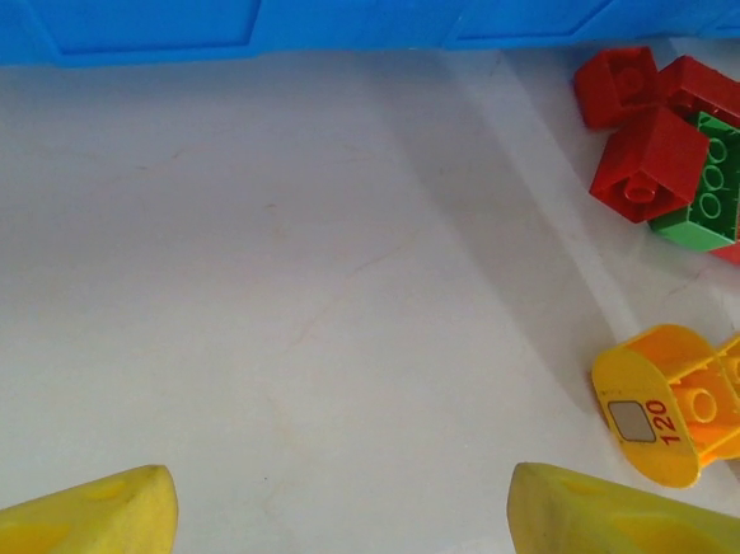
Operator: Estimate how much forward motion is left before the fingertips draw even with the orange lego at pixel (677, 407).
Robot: 8.8 cm
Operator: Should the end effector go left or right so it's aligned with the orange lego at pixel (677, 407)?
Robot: right
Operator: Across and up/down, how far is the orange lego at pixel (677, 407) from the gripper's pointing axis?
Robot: right by 13.2 cm, down by 4.8 cm
